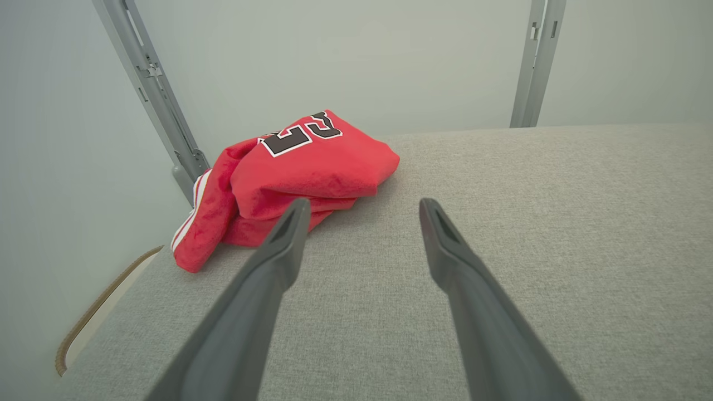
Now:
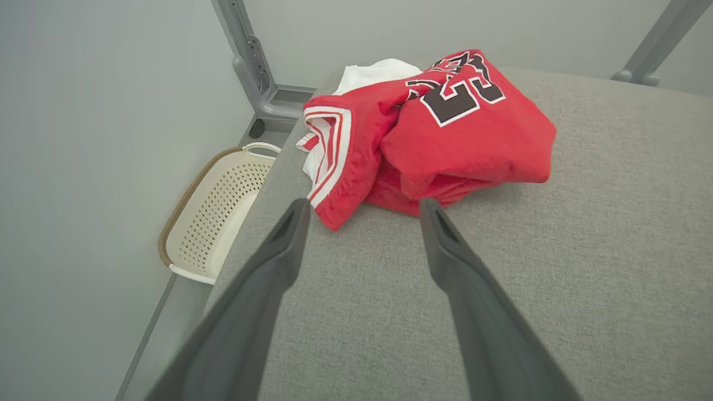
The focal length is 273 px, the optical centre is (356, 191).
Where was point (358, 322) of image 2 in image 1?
hidden
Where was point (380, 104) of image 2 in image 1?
[228, 150]
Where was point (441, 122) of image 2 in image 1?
[274, 154]
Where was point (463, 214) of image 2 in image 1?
[324, 239]
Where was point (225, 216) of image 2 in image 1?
hidden
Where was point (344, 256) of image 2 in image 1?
[200, 298]
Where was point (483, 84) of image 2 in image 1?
[321, 128]
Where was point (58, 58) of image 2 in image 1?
out of view
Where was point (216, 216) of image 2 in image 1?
hidden
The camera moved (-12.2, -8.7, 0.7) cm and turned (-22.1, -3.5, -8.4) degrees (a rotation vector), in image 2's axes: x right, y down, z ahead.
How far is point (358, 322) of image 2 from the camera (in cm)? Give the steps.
Same point in image 1: hidden, so can't triangulate
Estimated depth ~ 23.3 cm
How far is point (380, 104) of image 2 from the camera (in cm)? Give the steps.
Same point in image 1: (228, 150)
Lens distortion: small
Without the rotation = (228, 150) rotated by (22.1, 3.5, 8.4) degrees = (246, 12)
Disparity in x = 246 - 380 = -134 px
Pixels from centre = 246 - 356 = -110 px
Depth = (focal length * move right - pixels from centre * move ahead) / disparity = (273 * (-12.2) - (-110) * 0.7) / (-134) = (-3330.6 - (-77)) / (-134) = -3253.6 / (-134) = 24.3 cm
